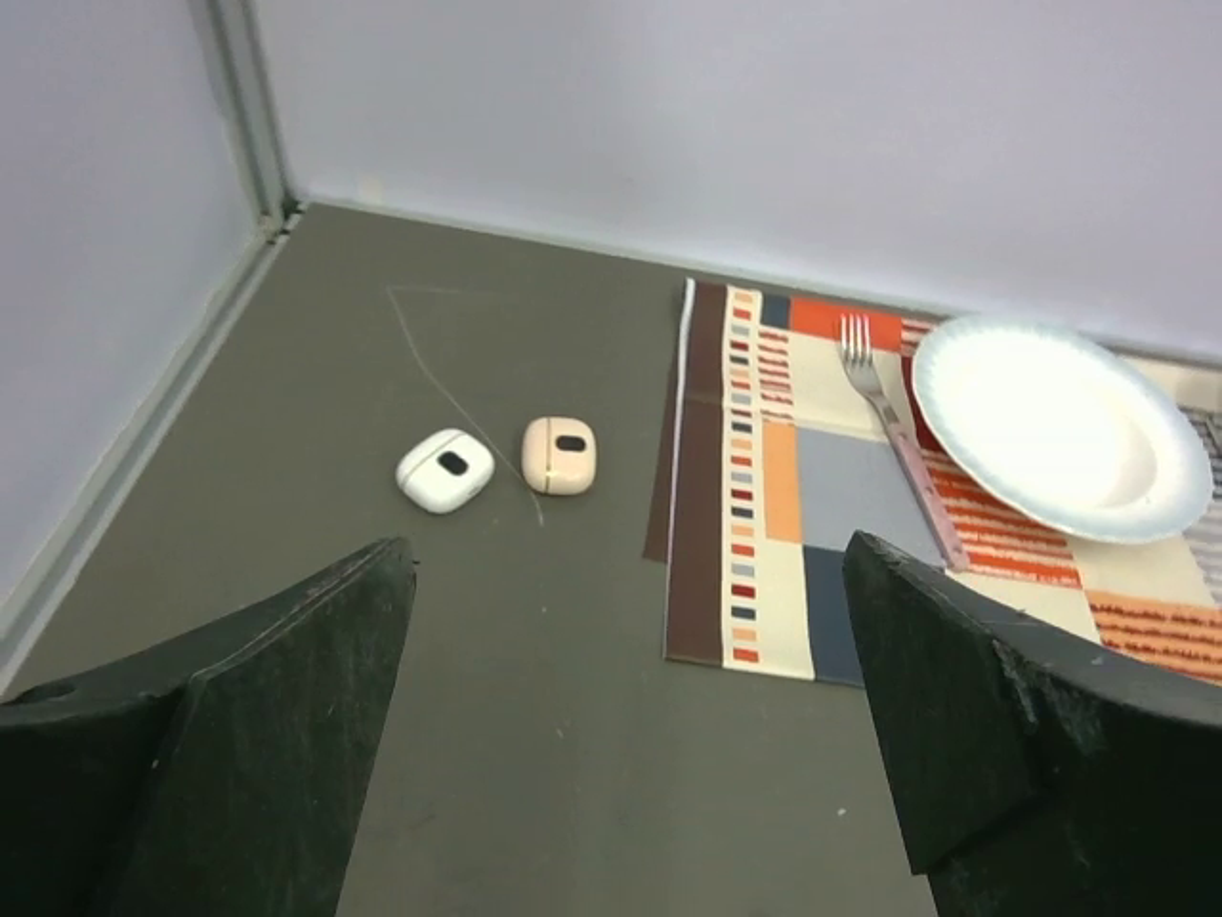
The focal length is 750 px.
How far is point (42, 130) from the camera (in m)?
0.380
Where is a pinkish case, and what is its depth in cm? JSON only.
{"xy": [558, 455], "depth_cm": 45.1}
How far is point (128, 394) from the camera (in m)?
0.475
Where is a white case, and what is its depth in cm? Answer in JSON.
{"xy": [443, 470], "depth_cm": 43.2}
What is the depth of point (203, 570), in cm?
39.7
